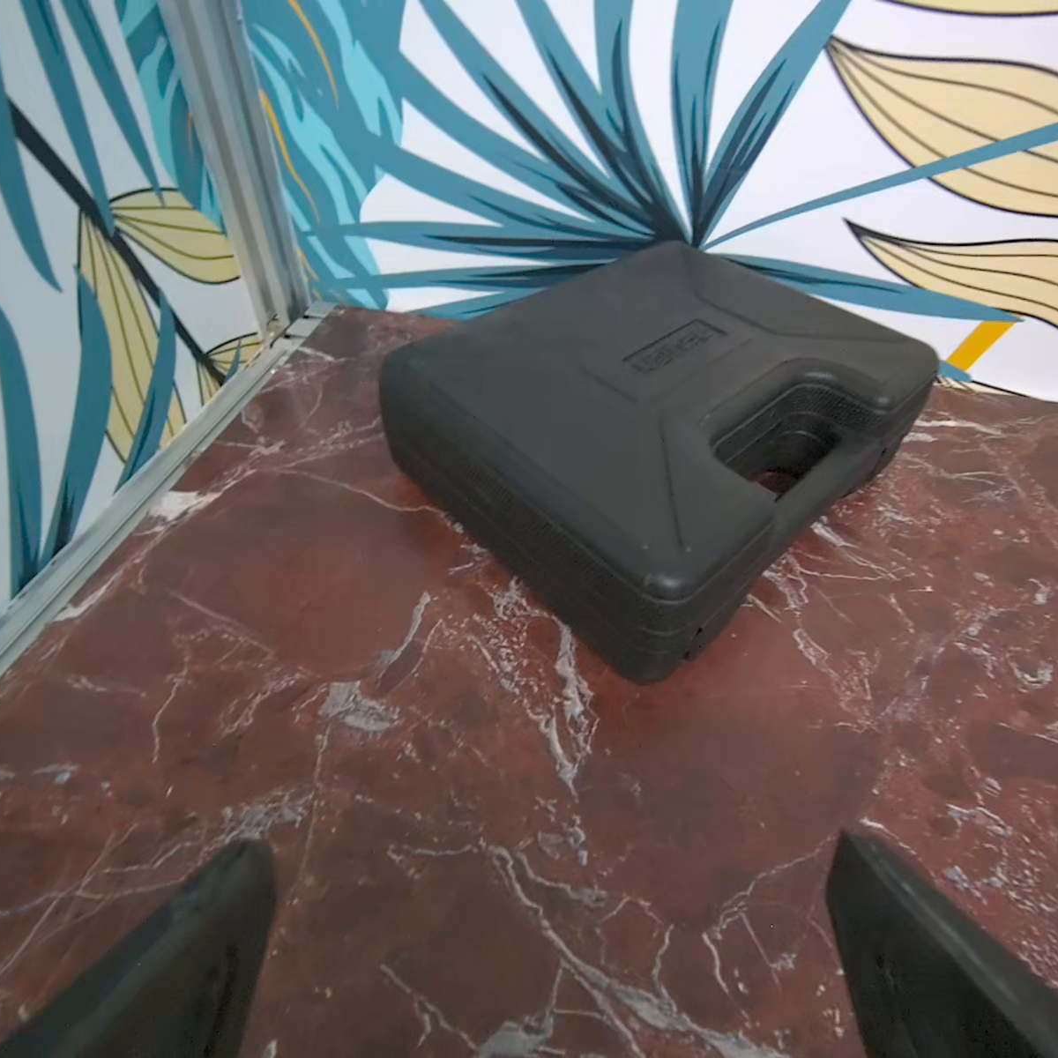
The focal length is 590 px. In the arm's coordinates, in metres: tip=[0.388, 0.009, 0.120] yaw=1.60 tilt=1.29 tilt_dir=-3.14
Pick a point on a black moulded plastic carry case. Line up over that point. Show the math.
Black moulded plastic carry case: pixel (650, 439)
Where the gripper would land: (519, 1011)
Gap right in the image: about 0.046 m
Gap up in the image: about 0.168 m
Image right, in the arm's axes = (cos(yaw), sin(yaw)) = (cos(1.60), sin(1.60)) = (-0.029, 1.000)
Image up, in the arm's axes = (-sin(yaw), cos(yaw)) = (-1.000, -0.029)
Move = gap right * image right + gap up * image up = 0.046 * (-0.029, 1.000) + 0.168 * (-1.000, -0.029) = (-0.169, 0.041) m
Goal = tip + move = (0.388, 0.009) + (-0.169, 0.041) = (0.219, 0.050) m
Distance to move = sqrt((-0.169)^2 + 0.041^2) = 0.174 m
Lined up already (within 0.02 m)? 0.174 >= 0.02, so no
